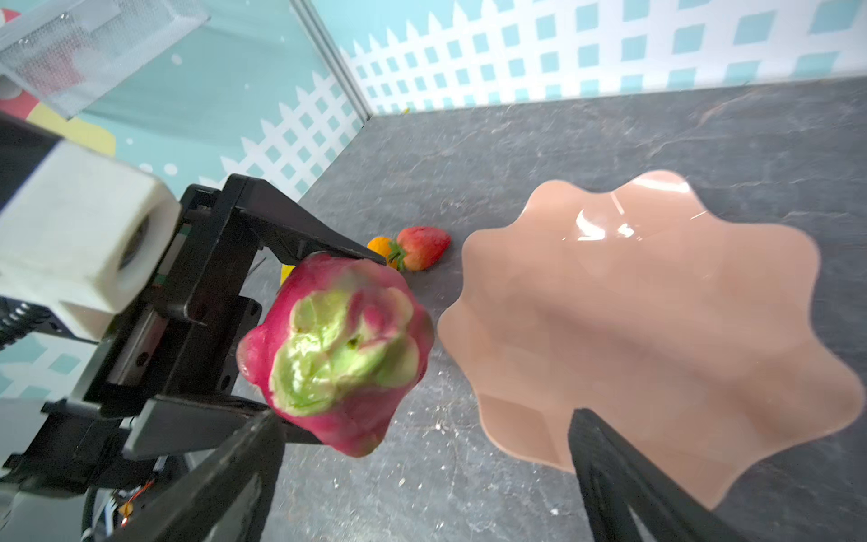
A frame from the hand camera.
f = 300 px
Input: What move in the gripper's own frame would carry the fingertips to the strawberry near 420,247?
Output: 0.4 centimetres left / 7.7 centimetres down / 29.7 centimetres forward
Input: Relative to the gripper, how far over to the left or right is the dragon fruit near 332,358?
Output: 3.5 centimetres left
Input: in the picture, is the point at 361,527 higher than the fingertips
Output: no
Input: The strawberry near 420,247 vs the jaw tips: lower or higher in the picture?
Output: higher
